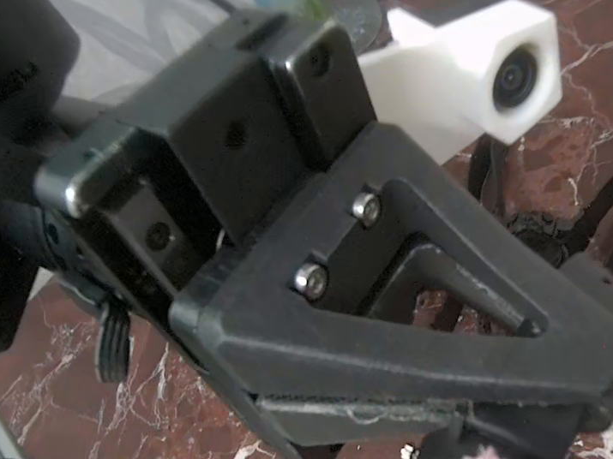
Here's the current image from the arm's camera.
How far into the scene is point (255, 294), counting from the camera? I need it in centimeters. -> 12.2 centimeters.
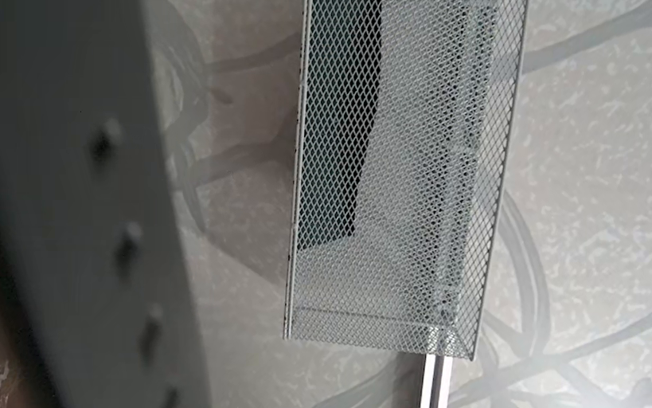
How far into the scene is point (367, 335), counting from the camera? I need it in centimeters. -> 58.5 centimeters.
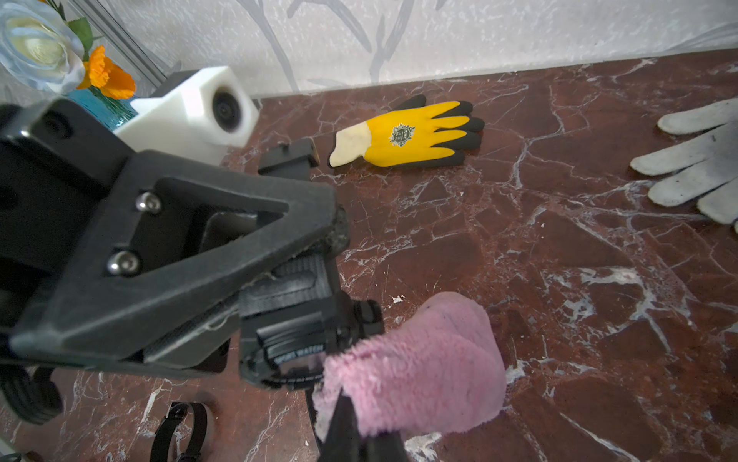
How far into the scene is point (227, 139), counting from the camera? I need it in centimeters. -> 14.6 centimeters.
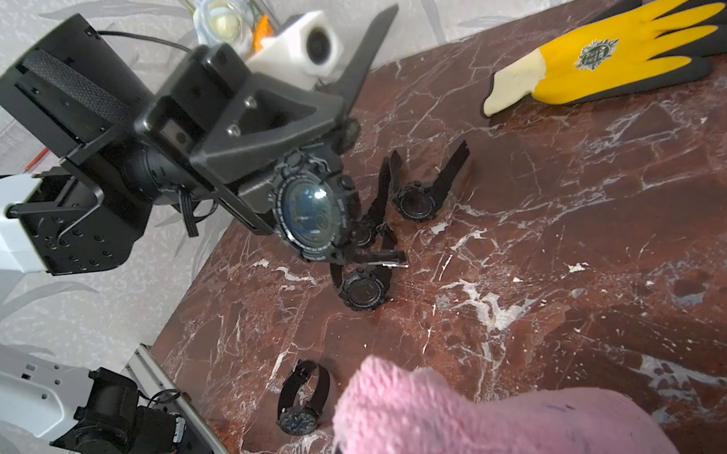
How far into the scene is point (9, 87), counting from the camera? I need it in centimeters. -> 21.6 centimeters.
